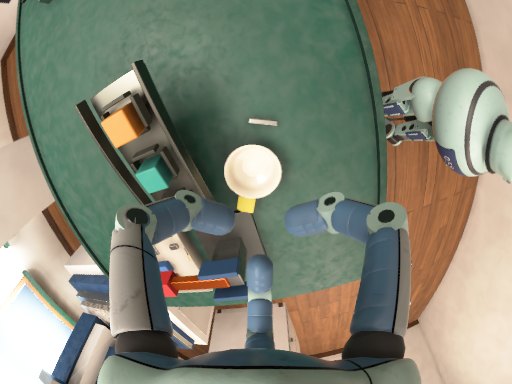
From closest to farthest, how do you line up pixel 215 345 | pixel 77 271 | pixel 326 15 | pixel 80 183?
pixel 326 15
pixel 80 183
pixel 77 271
pixel 215 345

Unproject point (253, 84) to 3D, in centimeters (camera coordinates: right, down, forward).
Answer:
(-0.6, -24.3, 41.0)

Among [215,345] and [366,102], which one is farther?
[215,345]

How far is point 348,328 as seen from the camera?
2.479m

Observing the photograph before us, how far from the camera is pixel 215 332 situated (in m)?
1.846

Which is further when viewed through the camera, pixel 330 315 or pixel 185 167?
pixel 330 315

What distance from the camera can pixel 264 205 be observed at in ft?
1.798

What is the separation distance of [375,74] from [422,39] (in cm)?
139.1

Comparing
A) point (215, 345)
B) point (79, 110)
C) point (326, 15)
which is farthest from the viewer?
point (215, 345)

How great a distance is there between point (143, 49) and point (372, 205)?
1.862 ft

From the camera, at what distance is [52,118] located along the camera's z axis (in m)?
0.416

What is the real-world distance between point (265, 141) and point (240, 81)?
0.508ft

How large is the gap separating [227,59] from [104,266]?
0.984 m

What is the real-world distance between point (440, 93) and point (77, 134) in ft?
3.580

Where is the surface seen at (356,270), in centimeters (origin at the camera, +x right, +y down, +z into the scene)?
(39.0, 30.5, 67.3)

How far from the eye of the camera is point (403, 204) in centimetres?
145.1

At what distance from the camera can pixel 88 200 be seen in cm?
55.8

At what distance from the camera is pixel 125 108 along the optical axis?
0.824 feet

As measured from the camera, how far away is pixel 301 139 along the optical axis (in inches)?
18.33

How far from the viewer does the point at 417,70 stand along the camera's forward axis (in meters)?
0.953

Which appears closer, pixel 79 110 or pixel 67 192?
pixel 79 110

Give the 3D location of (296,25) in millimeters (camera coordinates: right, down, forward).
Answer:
(92, -379, 341)

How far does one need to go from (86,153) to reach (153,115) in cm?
40.7
